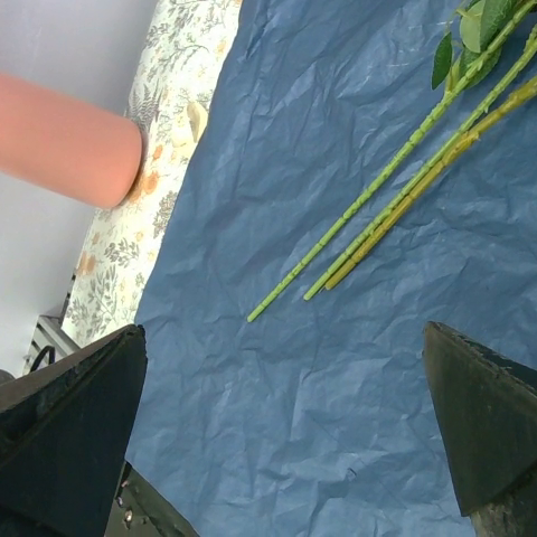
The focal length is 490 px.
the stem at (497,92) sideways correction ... 11.6 centimetres to the right
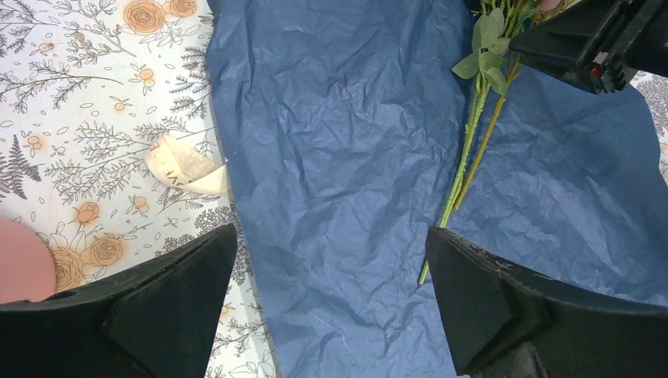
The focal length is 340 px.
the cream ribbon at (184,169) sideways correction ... 14.5 centimetres to the left
